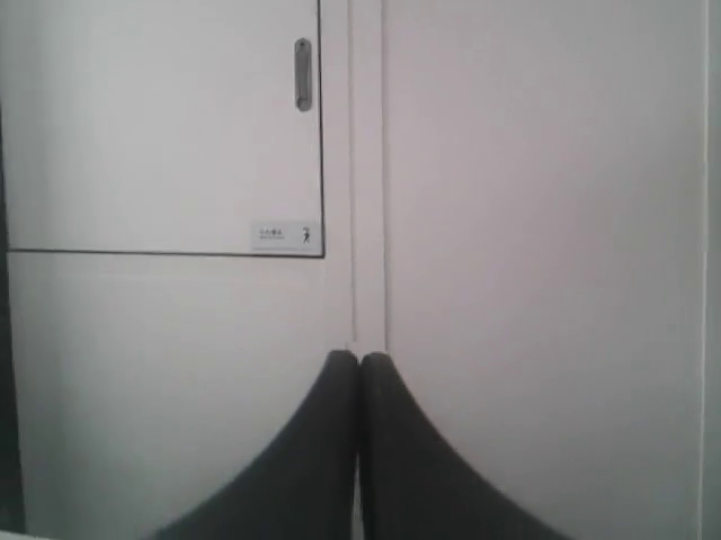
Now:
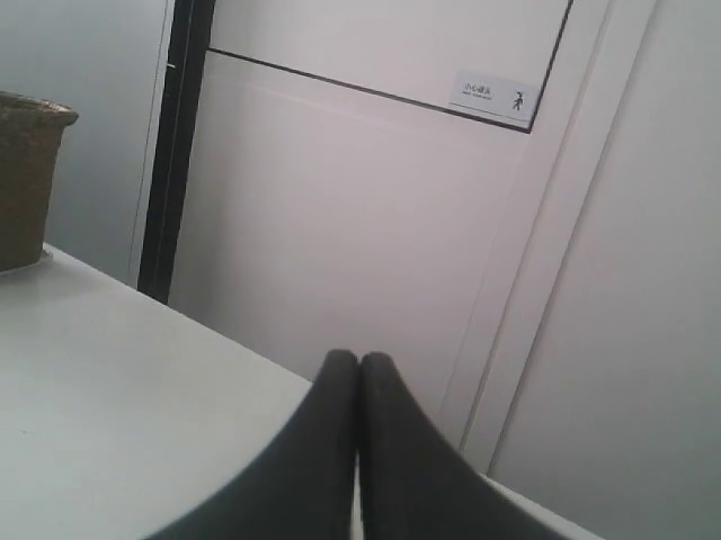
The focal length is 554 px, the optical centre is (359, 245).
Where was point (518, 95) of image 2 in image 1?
[305, 230]
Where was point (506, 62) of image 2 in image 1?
[286, 205]
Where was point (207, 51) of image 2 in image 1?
[8, 253]
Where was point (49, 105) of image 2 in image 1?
out of view
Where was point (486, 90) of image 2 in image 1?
[278, 232]
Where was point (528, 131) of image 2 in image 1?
[323, 256]
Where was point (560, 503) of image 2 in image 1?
out of view
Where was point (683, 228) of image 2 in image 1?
[462, 306]
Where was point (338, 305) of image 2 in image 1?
[200, 464]
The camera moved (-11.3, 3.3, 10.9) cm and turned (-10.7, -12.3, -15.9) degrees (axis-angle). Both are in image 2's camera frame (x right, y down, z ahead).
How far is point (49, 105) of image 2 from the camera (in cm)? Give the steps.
Same point in image 1: out of view, so can't triangulate
Depth by eye ≈ 83.6 cm
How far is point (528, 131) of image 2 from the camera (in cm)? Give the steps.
Same point in image 1: (323, 256)
Lens distortion: small
Corrected for the turn = (323, 256) rotated by (10.7, 12.3, 15.9) degrees = (455, 158)
Disparity in x = 455 - 528 = -73 px
Pixels from centre = 455 - 359 = 96 px
Depth = (focal length · move right - pixels from centre · move ahead) / disparity = (554 · (-11.3) - 96 · 10.9) / (-73) = (-6260.2 - 1046.4) / (-73) = -7306.6 / (-73) = 100.1 cm
